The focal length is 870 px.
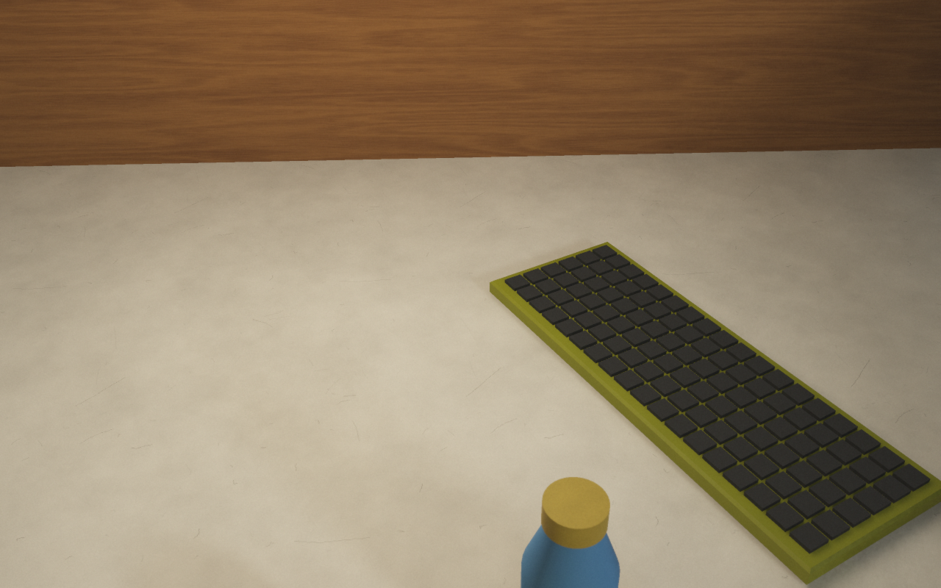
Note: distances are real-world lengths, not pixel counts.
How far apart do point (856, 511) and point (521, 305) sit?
0.990 feet

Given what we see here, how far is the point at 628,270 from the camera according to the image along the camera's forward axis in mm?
769

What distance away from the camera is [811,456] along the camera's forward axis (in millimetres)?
582

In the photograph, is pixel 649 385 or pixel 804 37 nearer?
pixel 649 385

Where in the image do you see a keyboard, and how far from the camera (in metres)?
(722,410), 0.620 metres

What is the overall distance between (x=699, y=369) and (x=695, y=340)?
0.126 feet

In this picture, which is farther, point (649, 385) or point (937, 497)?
point (649, 385)

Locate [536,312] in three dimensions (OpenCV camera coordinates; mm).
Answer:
(55, 16, 724)

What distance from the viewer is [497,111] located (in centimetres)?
96.5

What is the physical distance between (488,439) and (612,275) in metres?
0.216

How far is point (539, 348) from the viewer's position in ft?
2.323

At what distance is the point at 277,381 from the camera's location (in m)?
0.677

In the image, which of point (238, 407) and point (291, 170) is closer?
point (238, 407)

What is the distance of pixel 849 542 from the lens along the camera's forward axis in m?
0.527

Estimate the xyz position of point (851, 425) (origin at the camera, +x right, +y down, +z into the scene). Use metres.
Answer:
(0.265, 0.091, 0.607)

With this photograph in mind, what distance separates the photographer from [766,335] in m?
0.719

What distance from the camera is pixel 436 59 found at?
0.930 metres

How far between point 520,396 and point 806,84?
54.0 cm
